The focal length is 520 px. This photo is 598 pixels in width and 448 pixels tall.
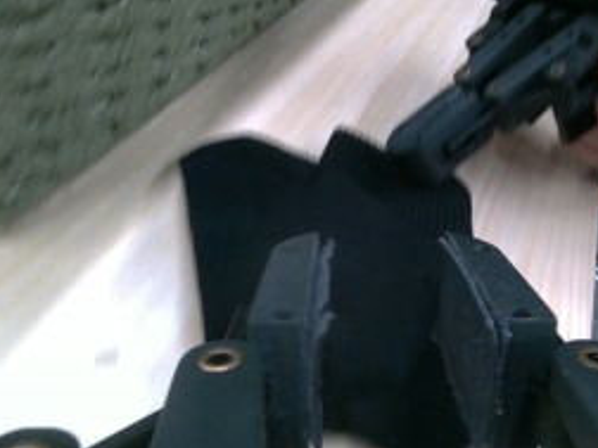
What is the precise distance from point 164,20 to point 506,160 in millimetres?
181

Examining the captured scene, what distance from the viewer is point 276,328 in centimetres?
7.4

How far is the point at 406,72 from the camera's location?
0.292 metres

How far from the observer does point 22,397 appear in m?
0.137

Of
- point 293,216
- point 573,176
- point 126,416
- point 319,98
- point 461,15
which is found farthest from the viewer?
point 461,15

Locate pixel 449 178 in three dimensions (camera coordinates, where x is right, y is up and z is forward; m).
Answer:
(0.068, 0.020, 0.228)

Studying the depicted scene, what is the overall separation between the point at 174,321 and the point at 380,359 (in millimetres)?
66

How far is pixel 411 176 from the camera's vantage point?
0.214 metres

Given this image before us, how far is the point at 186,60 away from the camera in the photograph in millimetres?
216

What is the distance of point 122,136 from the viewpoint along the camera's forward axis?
199mm

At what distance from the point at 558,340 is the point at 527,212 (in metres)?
0.190

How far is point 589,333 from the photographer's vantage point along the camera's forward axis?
0.205 metres

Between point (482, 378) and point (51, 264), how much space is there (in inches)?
5.33

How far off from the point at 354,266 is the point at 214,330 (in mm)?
56

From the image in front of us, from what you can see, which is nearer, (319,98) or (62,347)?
(62,347)

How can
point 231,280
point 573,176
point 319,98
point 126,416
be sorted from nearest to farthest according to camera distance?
point 126,416 < point 231,280 < point 319,98 < point 573,176

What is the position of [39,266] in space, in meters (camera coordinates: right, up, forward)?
(-0.079, -0.013, 0.161)

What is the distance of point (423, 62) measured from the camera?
0.306 m

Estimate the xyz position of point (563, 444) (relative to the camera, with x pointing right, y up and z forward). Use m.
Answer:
(0.036, -0.030, 0.066)

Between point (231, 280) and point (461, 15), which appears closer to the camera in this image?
point (231, 280)

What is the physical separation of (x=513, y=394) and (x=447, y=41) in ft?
0.993

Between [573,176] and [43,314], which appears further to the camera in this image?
[573,176]

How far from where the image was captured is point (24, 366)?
14.2cm
